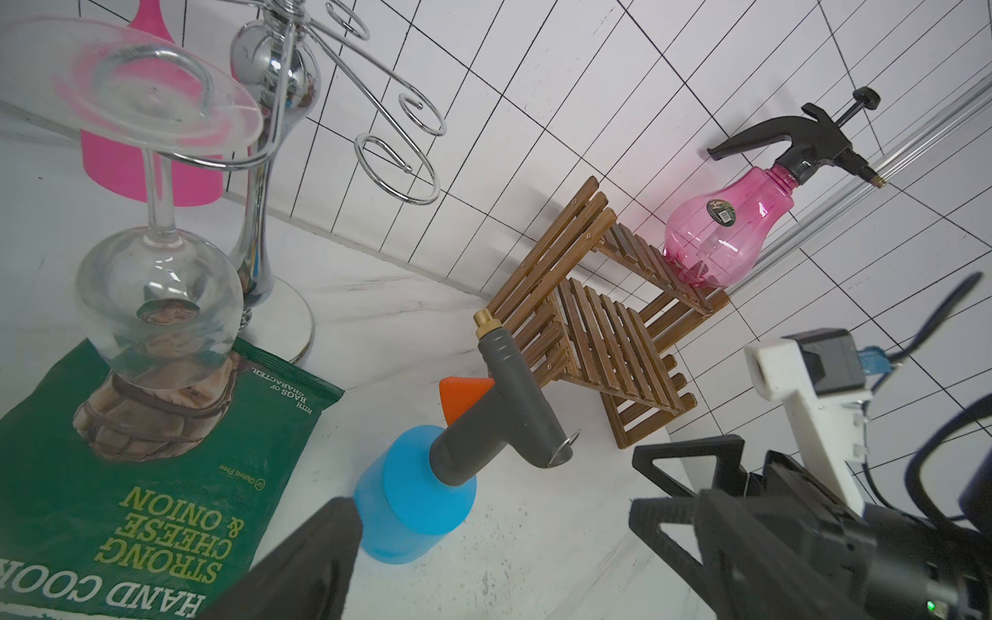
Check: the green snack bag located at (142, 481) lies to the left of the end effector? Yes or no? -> Yes.
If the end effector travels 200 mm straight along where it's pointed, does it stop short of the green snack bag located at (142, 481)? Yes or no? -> No.
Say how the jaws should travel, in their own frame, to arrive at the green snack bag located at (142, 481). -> Left by 242 mm / down by 106 mm / forward by 93 mm.
